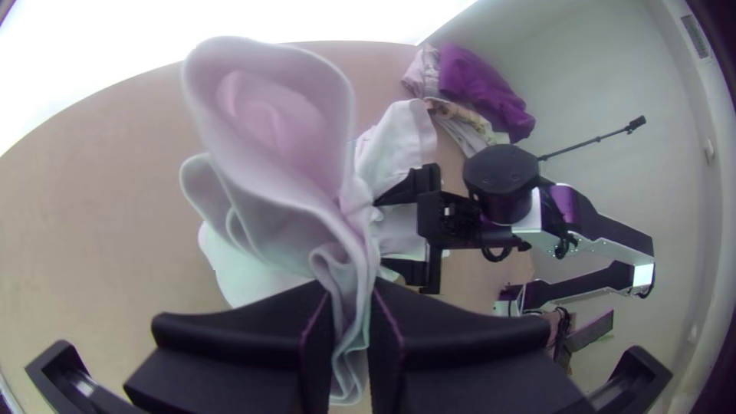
Q: What is the distance between the camera and point x=445, y=30? Answer in a sentence.
A: It's 0.868 meters away.
Q: What is the distance between the camera and point x=537, y=44? Answer in a sentence.
A: It's 1.110 meters away.
Q: What is the distance between the camera and point x=146, y=198? Answer in a sentence.
A: It's 0.231 meters away.
